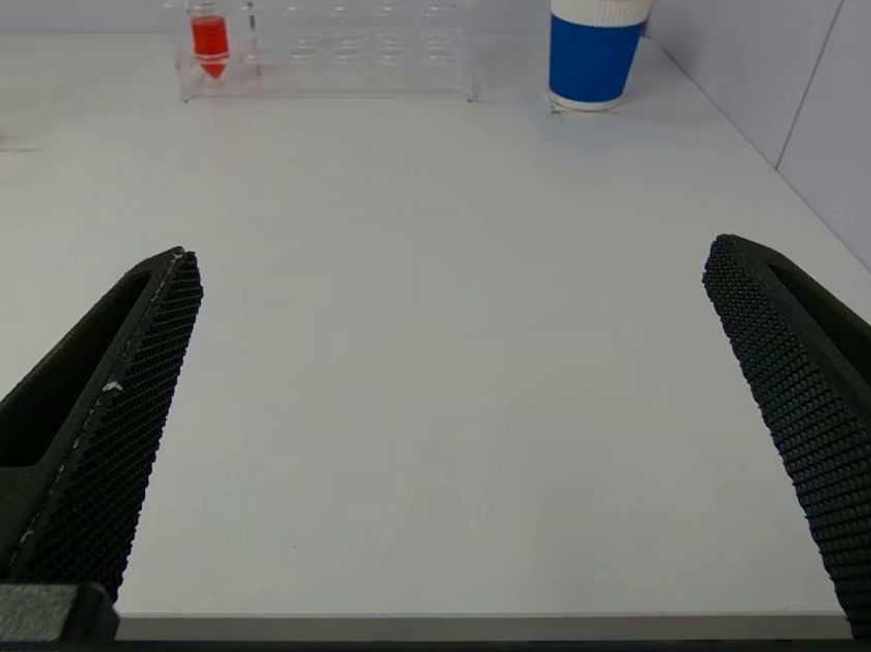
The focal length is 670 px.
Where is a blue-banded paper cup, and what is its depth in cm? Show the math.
Pixel: (599, 17)
Opposite edges: (551, 35), (638, 44)
Span in pixels = √((638 − 551)² + (44 − 35)²) = 87 px
True span ≈ 6.4 cm
Depth = focal length × true span / span in pixels = 670 × 6.4 / 87 = 49.3 cm
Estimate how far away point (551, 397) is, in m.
0.290
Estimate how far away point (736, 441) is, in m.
0.270
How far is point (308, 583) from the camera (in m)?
0.222
